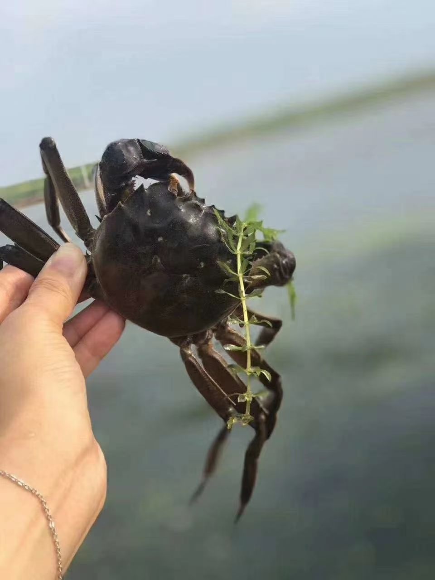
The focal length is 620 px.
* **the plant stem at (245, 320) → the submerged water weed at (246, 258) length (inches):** 1.3
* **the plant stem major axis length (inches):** 3.1
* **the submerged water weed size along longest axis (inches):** 3.7
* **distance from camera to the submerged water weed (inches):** 11.1
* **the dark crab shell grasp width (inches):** 2.7
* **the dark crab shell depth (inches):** 11.2
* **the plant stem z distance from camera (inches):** 10.3
